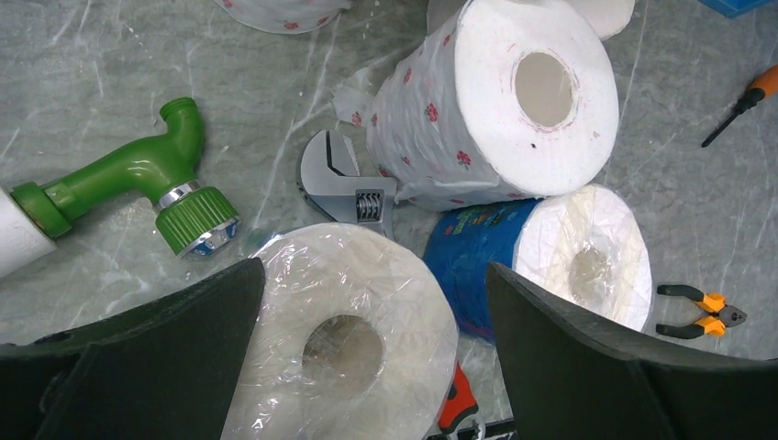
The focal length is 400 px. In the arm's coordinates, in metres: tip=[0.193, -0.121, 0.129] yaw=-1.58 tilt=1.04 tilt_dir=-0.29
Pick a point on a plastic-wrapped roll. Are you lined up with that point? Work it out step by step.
Plastic-wrapped roll: pixel (349, 339)
Going straight down, the gripper lands at: (353, 267)
Offset right in the image ≈ -0.001 m
Offset up in the image ≈ -0.030 m
Image right, in the arm's axes = (cos(yaw), sin(yaw)) = (cos(-1.58), sin(-1.58)) = (-0.009, -1.000)
Image up, in the arm's axes = (-sin(yaw), cos(yaw)) = (1.000, -0.009)
Move = offset right × image right + offset up × image up = -0.001 × (-0.009, -1.000) + (-0.030) × (1.000, -0.009) = (-0.030, 0.001) m
Target = tip + move = (0.193, -0.121) + (-0.030, 0.001) = (0.163, -0.120) m
Length of the move = √((-0.030)² + 0.001²) = 0.030 m
Lined up (within 0.02 m)? 0.030 ≥ 0.02, so no
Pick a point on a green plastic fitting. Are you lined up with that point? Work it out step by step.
Green plastic fitting: pixel (156, 174)
Going straight down, the gripper lands at: (353, 267)
Offset right in the image ≈ -0.081 m
Offset up in the image ≈ 0.046 m
Image right, in the arm's axes = (cos(yaw), sin(yaw)) = (cos(-1.58), sin(-1.58)) = (-0.009, -1.000)
Image up, in the arm's axes = (-sin(yaw), cos(yaw)) = (1.000, -0.009)
Move = offset right × image right + offset up × image up = -0.081 × (-0.009, -1.000) + 0.046 × (1.000, -0.009) = (0.047, 0.081) m
Target = tip + move = (0.193, -0.121) + (0.047, 0.081) = (0.240, -0.040) m
Length of the move = √(0.047² + 0.081²) = 0.094 m
Lined up (within 0.02 m)? 0.094 ≥ 0.02, so no
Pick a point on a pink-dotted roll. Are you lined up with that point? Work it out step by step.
Pink-dotted roll: pixel (494, 101)
Going straight down, the gripper lands at: (353, 267)
Offset right in the image ≈ 0.064 m
Offset up in the image ≈ 0.079 m
Image right, in the arm's axes = (cos(yaw), sin(yaw)) = (cos(-1.58), sin(-1.58)) = (-0.009, -1.000)
Image up, in the arm's axes = (-sin(yaw), cos(yaw)) = (1.000, -0.009)
Move = offset right × image right + offset up × image up = 0.064 × (-0.009, -1.000) + 0.079 × (1.000, -0.009) = (0.078, -0.065) m
Target = tip + move = (0.193, -0.121) + (0.078, -0.065) = (0.271, -0.186) m
Length of the move = √(0.078² + (-0.065)²) = 0.102 m
Lined up (within 0.02 m)? 0.102 ≥ 0.02, so no
